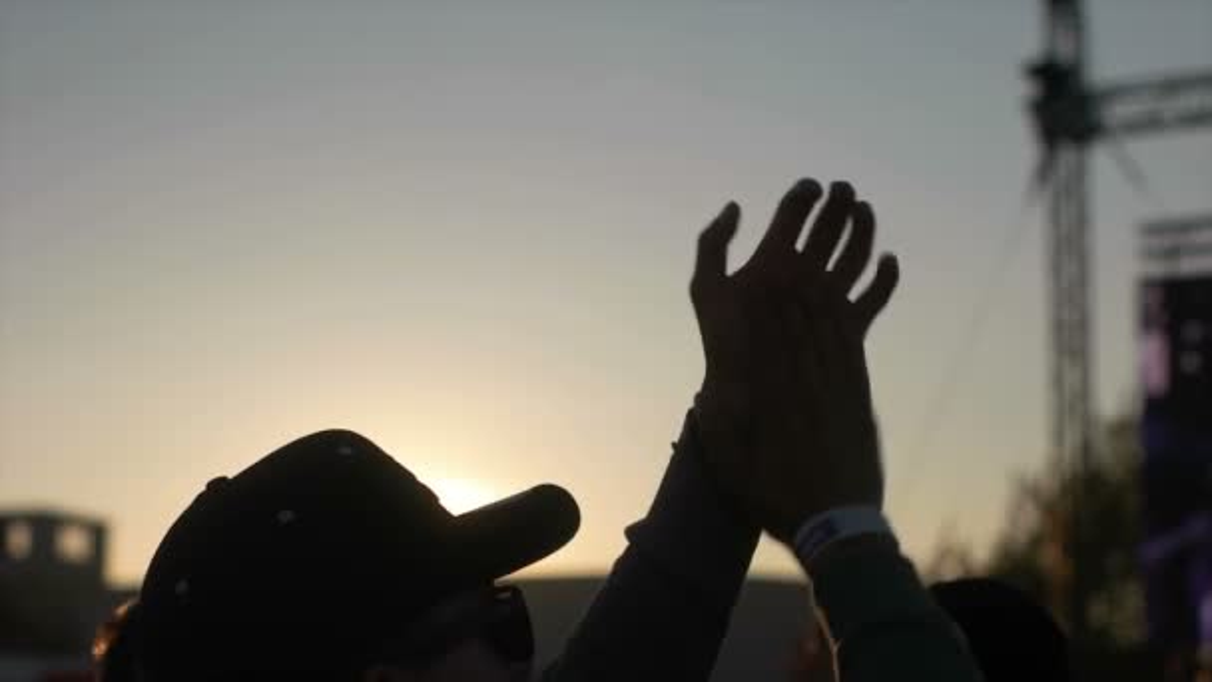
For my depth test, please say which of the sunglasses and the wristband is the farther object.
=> the sunglasses
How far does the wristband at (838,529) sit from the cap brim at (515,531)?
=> approx. 0.37 meters
